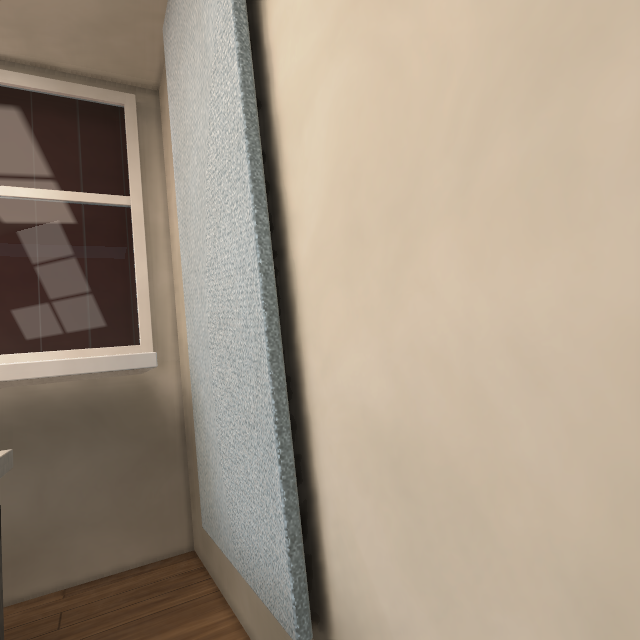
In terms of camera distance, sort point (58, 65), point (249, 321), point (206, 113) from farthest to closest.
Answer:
point (58, 65) → point (206, 113) → point (249, 321)

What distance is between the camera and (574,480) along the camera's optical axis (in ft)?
1.374

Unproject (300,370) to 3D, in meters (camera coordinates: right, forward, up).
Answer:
(-0.045, 0.965, -0.115)

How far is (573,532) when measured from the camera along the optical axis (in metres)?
0.422

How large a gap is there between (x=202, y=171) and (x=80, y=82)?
5.088ft

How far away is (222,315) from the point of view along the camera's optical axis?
4.081ft

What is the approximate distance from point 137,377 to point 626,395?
87.54 inches

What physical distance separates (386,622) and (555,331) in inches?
23.19

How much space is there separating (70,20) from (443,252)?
7.672 feet

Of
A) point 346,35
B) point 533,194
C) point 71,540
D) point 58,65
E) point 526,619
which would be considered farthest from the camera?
point 58,65

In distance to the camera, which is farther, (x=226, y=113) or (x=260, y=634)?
(x=260, y=634)

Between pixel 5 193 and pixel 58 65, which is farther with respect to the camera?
pixel 58 65

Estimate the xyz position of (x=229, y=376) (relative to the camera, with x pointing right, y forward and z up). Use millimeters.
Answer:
(-259, 1210, -162)

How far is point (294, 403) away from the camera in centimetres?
100.3

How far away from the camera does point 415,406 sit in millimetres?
622

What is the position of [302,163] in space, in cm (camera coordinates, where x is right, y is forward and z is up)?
(-3.8, 90.7, 33.6)

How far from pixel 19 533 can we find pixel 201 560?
2.676 ft

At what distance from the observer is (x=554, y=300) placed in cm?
42.8

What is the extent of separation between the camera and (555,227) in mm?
423

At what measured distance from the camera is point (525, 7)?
440 millimetres

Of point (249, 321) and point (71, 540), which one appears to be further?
point (71, 540)

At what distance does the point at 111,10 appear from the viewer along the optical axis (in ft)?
6.376

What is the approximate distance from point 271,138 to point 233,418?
2.474 feet
